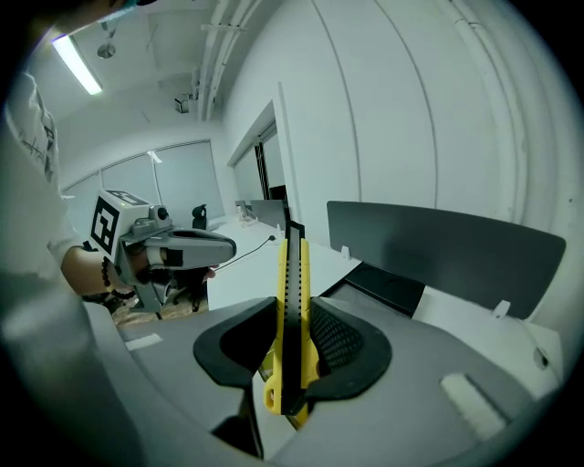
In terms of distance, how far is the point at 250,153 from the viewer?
176.0 cm

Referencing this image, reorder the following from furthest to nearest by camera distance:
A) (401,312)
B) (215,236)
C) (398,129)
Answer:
(398,129)
(401,312)
(215,236)

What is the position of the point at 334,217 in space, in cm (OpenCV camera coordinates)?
(17.6, -5.8, 57.8)

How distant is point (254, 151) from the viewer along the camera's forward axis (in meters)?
1.65

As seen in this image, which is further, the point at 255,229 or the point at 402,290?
the point at 255,229

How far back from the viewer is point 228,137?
2.05 m

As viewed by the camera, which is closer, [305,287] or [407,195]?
[305,287]

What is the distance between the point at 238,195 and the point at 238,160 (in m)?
0.77

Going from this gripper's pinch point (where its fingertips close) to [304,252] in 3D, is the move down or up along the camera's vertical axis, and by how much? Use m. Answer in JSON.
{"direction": "up", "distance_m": 0.033}

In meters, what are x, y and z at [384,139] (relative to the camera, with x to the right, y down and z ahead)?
(0.338, -0.341, 0.400)

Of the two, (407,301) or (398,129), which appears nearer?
(407,301)

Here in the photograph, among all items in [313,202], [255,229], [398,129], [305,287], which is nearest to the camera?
[305,287]

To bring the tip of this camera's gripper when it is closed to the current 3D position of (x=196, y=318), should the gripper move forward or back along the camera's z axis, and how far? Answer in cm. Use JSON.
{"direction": "back", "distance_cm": 4.8}

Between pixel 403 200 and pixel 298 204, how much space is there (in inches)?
25.62

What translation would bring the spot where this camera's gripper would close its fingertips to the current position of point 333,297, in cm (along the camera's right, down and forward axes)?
(11.0, 12.0, 22.2)

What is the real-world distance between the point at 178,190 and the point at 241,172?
1304 mm

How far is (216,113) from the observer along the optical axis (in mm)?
2144

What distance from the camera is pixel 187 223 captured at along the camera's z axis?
233.7 centimetres

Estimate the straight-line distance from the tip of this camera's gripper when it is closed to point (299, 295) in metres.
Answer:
0.01

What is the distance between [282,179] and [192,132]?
7.995 feet

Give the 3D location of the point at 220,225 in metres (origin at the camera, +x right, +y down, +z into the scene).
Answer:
(-1.004, -0.071, 1.764)

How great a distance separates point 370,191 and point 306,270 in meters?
0.55

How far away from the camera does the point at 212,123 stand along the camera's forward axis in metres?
2.17

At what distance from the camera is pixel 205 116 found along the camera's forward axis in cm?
201.9

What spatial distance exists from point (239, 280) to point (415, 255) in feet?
2.16

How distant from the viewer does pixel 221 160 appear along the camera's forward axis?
2.45m

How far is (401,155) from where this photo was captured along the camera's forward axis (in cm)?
37.5
